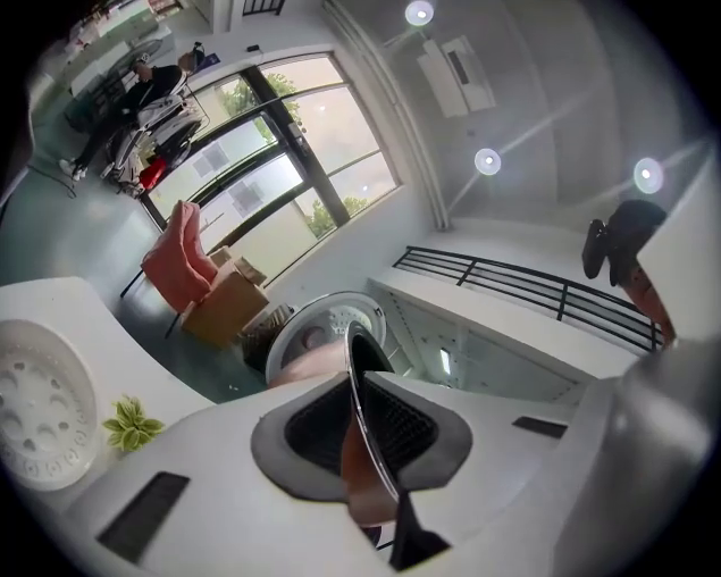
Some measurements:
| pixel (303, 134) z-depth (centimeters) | 228 |
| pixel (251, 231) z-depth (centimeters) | 237 |
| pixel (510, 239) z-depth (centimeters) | 270 |
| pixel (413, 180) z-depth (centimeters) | 357 |
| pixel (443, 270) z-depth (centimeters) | 300 |
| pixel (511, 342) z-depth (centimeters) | 158 |
